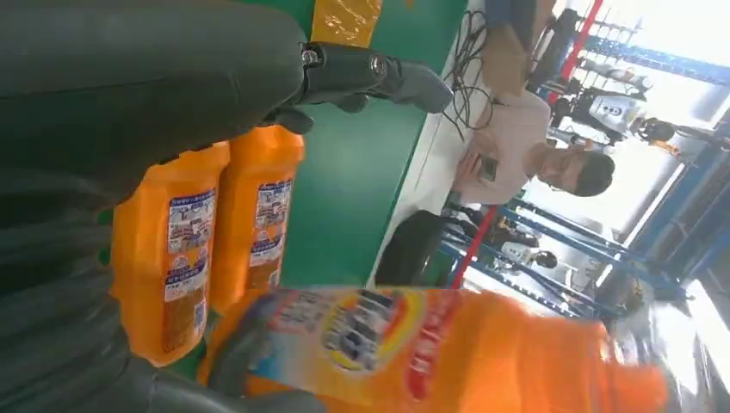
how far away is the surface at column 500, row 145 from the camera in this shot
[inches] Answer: Around 59.4 inches
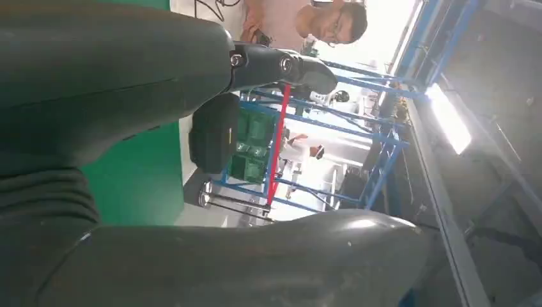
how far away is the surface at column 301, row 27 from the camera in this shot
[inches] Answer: Around 52.8 inches
